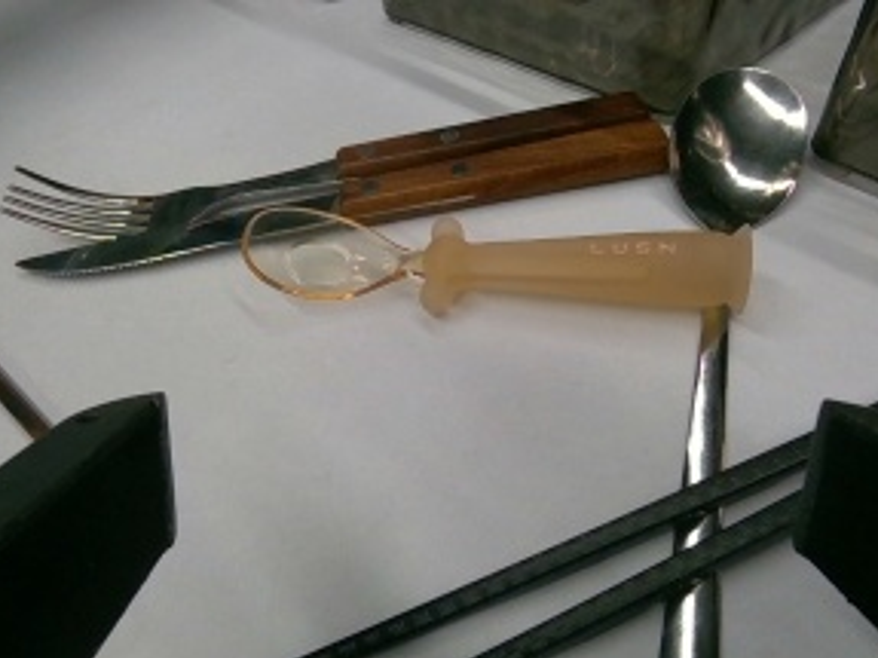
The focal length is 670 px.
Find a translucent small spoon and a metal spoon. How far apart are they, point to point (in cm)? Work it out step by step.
Translucent small spoon: pixel (322, 258), depth ≈ 19.3 cm
Metal spoon: pixel (741, 114), depth ≈ 17.8 cm
Gap across the image ≈ 12.1 cm
Depth gap = 19.3 − 17.8 = 1.5 cm
Straight-line distance = √(gap across the image² + depth gap²) = √(12.1² + 1.5²) = 12.2 cm
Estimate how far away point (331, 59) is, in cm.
27.1
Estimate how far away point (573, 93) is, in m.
0.227
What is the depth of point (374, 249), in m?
0.190
